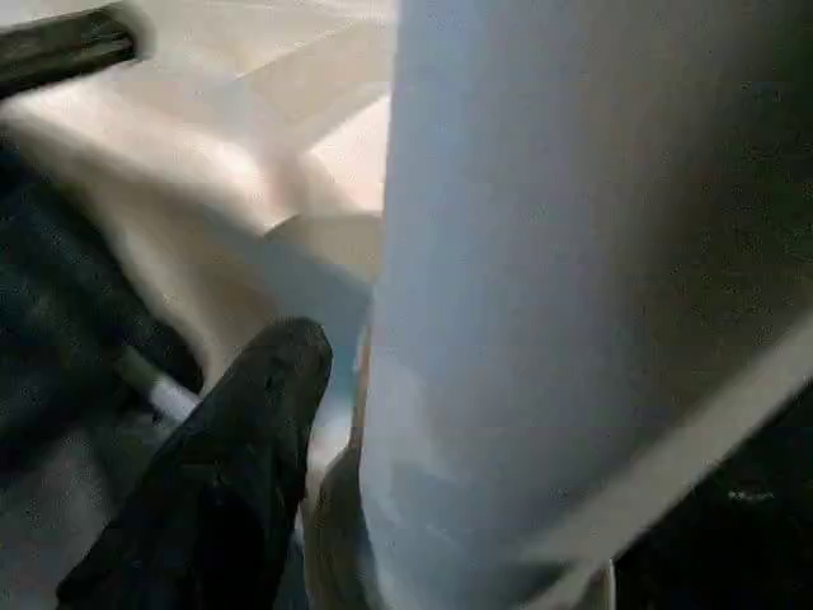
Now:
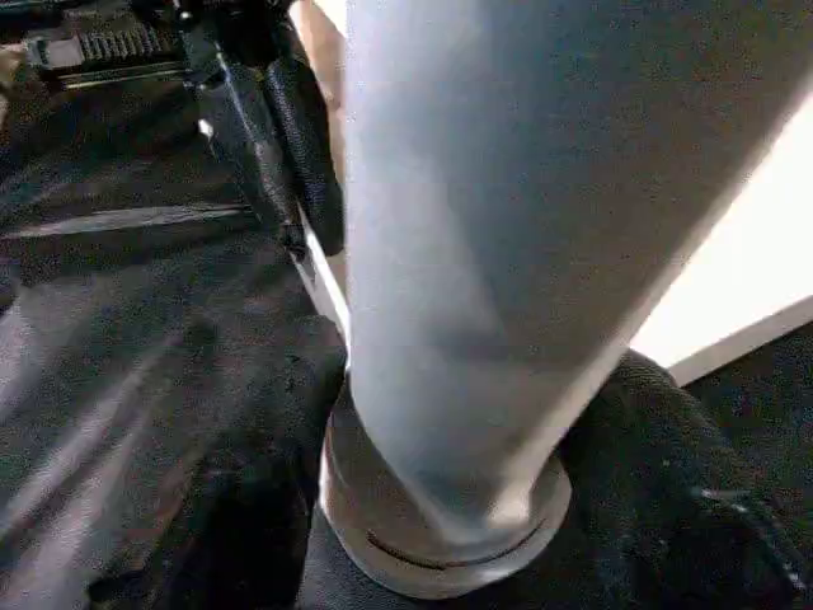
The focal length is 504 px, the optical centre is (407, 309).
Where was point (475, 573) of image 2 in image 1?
out of view
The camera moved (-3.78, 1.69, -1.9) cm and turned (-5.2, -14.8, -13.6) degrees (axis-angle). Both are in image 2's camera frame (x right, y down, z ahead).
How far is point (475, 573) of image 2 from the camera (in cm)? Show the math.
Same point in image 1: out of view, so can't triangulate
Depth by eye ≈ 10.1 cm
